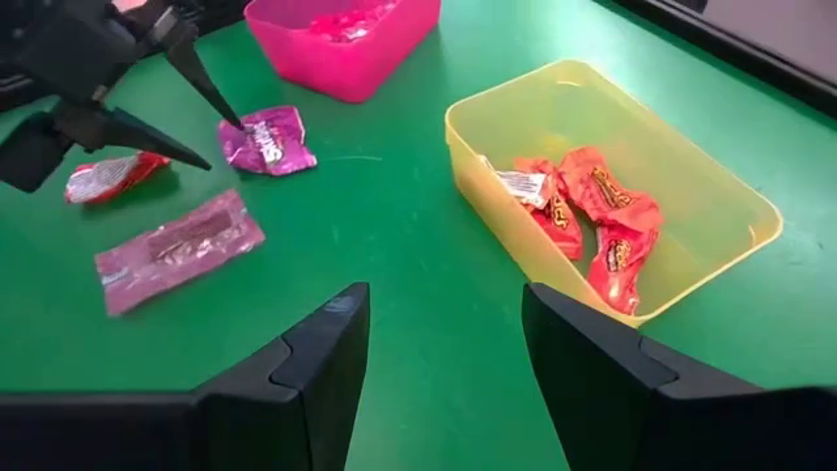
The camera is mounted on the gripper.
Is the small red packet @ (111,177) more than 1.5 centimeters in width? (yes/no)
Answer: Yes.
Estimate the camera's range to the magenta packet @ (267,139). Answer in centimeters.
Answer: 36.0 centimeters.
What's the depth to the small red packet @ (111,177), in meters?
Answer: 0.340 meters.
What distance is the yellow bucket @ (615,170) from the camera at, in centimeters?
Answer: 32.9 centimeters.
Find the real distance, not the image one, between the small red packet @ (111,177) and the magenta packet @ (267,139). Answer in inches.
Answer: 4.9 inches.
